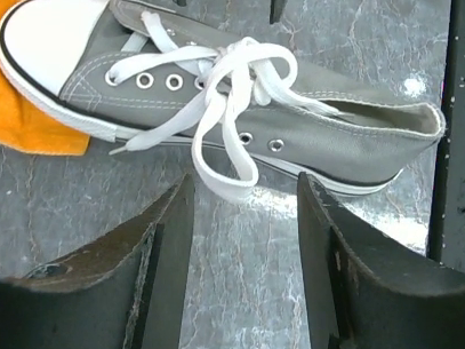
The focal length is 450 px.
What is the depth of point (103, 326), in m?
0.06
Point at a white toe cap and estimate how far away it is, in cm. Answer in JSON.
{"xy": [46, 33], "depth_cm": 24.7}
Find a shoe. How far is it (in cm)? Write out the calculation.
Position in the image: (122, 70)
Edge pixels: (0, 24), (395, 177)
Size in pixels = sqrt((395 - 0)**2 + (177 - 24)**2) = 424 px
Actual size ~ 23.9 cm
Depth = focal length * actual size / size in pixels = 450 * 23.9 / 424 = 25.4 cm
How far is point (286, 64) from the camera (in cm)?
21.8
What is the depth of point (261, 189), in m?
0.28
